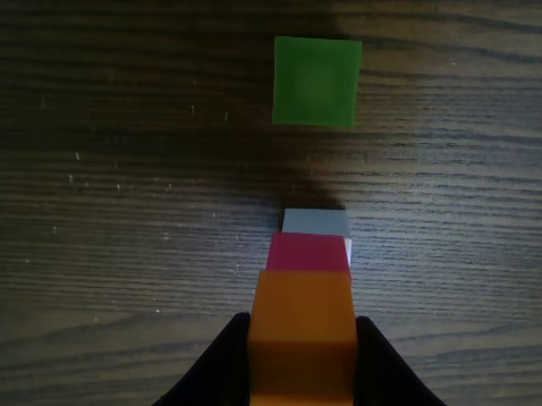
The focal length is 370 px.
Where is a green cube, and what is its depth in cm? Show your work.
Position in the image: (316, 61)
Edge pixels: (315, 124), (318, 39)
Size in pixels = √((318 − 315)² + (124 − 39)²) = 85 px
Physical size ≈ 2.5 cm
Distance = focal length × physical size ÷ size in pixels = 370 × 2.5 ÷ 85 = 10.9 cm
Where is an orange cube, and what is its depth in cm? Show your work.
Position in the image: (303, 336)
Edge pixels: (249, 332), (356, 335)
Size in pixels = √((356 − 249)² + (335 − 332)²) = 107 px
Physical size ≈ 2.4 cm
Distance = focal length × physical size ÷ size in pixels = 370 × 2.4 ÷ 107 = 8.3 cm
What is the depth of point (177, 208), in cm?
15.8
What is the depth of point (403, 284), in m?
0.17
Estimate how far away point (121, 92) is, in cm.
14.0
